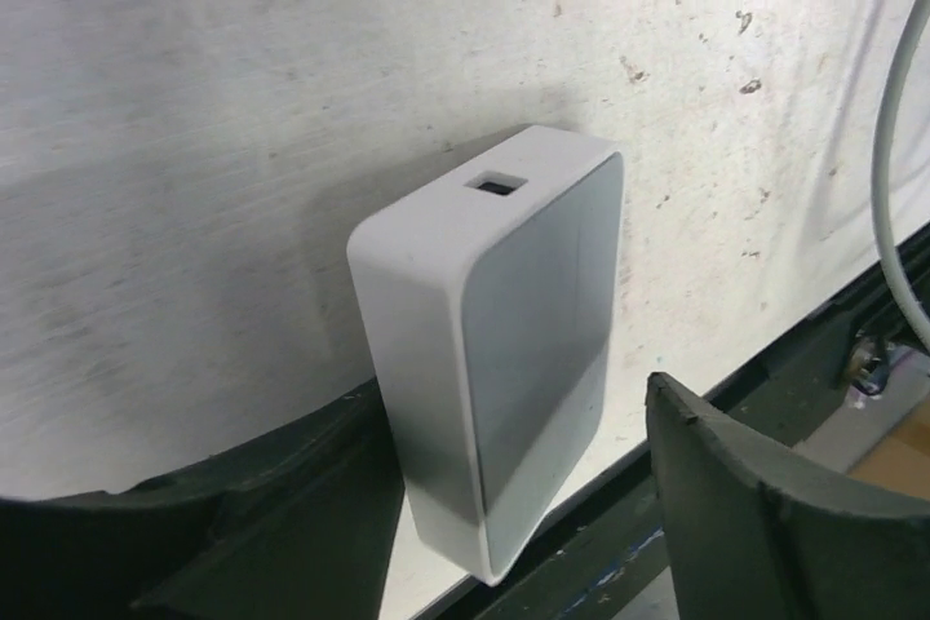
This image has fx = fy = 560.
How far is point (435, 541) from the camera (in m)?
0.13
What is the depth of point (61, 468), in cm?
10.7
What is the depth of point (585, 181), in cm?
11.3
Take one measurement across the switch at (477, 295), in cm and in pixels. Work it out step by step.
True size: about 9.6 cm
Edge pixels: (454, 563), (491, 148)
Size in pixels = sqrt((491 - 454)^2 + (563 - 148)^2) = 417 px
